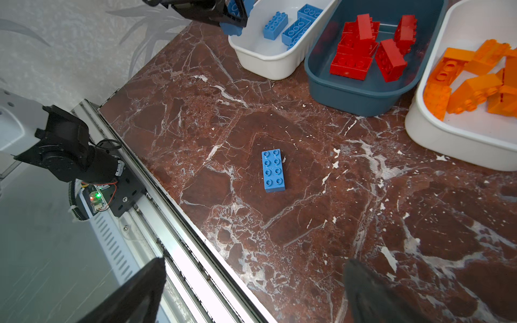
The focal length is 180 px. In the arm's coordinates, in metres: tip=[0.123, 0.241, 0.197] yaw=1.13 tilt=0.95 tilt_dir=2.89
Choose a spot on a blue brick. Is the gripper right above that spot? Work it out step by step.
Blue brick: pixel (271, 159)
Spot straight below the gripper: (284, 261)
Gap right in the image ≈ -0.007 m
Gap up in the image ≈ 0.143 m
Image right, in the arm's axes = (cos(yaw), sin(yaw)) = (cos(1.13), sin(1.13)) = (0.427, 0.904)
Image up, in the arm's axes = (-sin(yaw), cos(yaw)) = (-0.904, 0.427)
Move = gap right * image right + gap up * image up = -0.007 * (0.427, 0.904) + 0.143 * (-0.904, 0.427) = (-0.132, 0.055) m
New position = tip + move = (0.123, 0.241) + (-0.132, 0.055) = (-0.009, 0.296) m
Distance to move = sqrt((-0.132)^2 + 0.055^2) = 0.143 m
Lined up (within 0.02 m)? 0.143 >= 0.02, so no
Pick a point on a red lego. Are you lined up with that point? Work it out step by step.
Red lego: pixel (390, 61)
Spot straight below the gripper: (284, 261)
Gap right in the image ≈ 0.207 m
Gap up in the image ≈ 0.281 m
Image right, in the arm's axes = (cos(yaw), sin(yaw)) = (cos(1.13), sin(1.13)) = (0.427, 0.904)
Image up, in the arm's axes = (-sin(yaw), cos(yaw)) = (-0.904, 0.427)
Move = gap right * image right + gap up * image up = 0.207 * (0.427, 0.904) + 0.281 * (-0.904, 0.427) = (-0.166, 0.307) m
New position = tip + move = (0.123, 0.241) + (-0.166, 0.307) = (-0.043, 0.548) m
Distance to move = sqrt((-0.166)^2 + 0.307^2) = 0.349 m
Lined up (within 0.02 m)? 0.349 >= 0.02, so no
